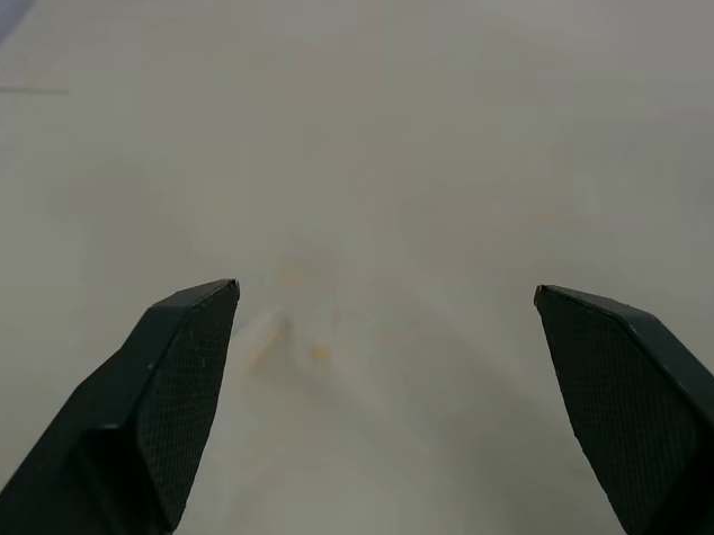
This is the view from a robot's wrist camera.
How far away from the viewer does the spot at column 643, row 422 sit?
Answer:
That's 6.4 centimeters.
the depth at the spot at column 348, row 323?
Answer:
I'd say 16.1 centimeters.
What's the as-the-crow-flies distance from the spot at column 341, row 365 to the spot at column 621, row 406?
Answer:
The distance is about 9.8 centimeters.
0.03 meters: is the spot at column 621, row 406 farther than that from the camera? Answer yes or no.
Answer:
yes
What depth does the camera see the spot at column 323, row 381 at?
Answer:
The spot at column 323, row 381 sits about 15.1 centimeters away.
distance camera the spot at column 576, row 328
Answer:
8.4 centimeters from the camera.
